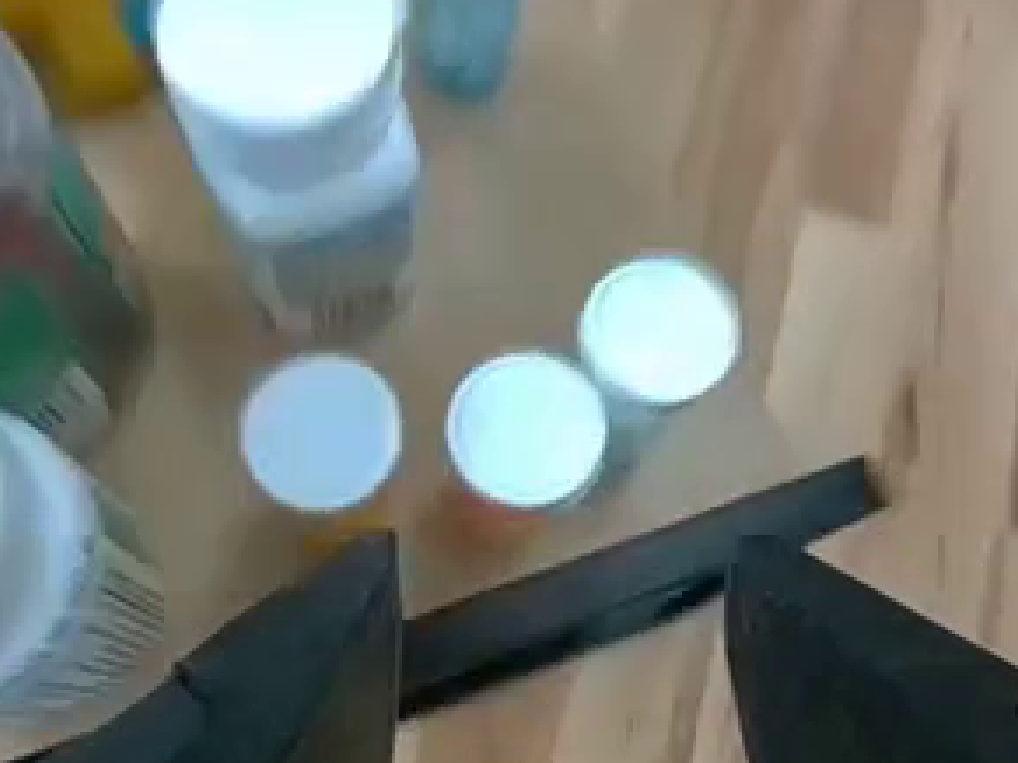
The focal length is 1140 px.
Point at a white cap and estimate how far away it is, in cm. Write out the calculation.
Location: (320, 418)
Opposite edges: (243, 434), (400, 434)
Span in the image = 400 - 243 = 157 px
True span ≈ 2.5 cm
Distance = focal length · true span / span in the image = 1140 · 2.5 / 157 = 18.2 cm
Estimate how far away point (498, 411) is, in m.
0.184
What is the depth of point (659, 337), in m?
0.187
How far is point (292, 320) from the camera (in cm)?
22.2
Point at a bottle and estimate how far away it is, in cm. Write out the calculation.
Location: (281, 1)
Opposite edges: (185, 137), (404, 112)
Span in the image = √((404 - 185)² + (137 - 112)²) = 220 px
True span ≈ 3.5 cm
Distance = focal length · true span / span in the image = 1140 · 3.5 / 220 = 18.1 cm
